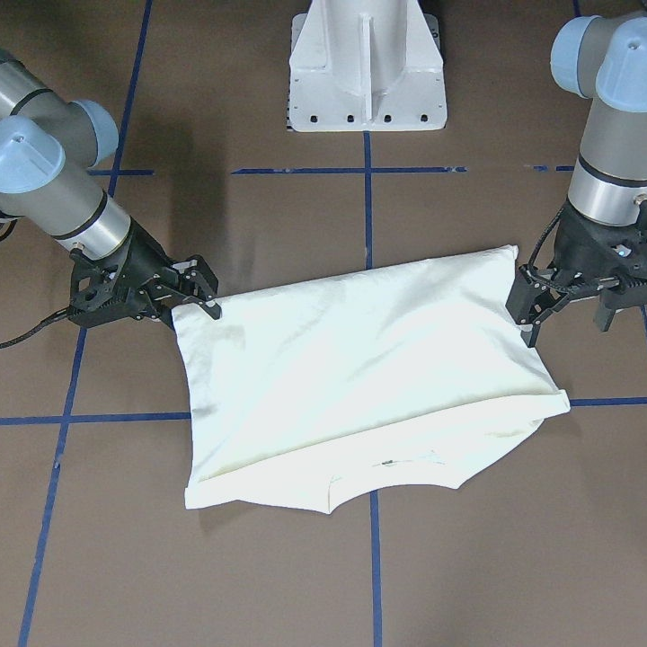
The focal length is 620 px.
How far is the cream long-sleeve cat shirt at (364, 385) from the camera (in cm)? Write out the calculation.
True span: about 47.9 cm
Opposite edges: (188, 416), (539, 354)
Span in the image = sqrt((539 - 188)^2 + (416 - 354)^2) = 356 px
Depth = focal length * true span / span in the image = 620 * 47.9 / 356 = 83.4 cm
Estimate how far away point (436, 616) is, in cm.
72.9
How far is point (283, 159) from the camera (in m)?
1.01
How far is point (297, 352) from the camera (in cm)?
84.1
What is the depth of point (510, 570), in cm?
75.6
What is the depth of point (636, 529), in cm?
78.3
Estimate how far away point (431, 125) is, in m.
1.03
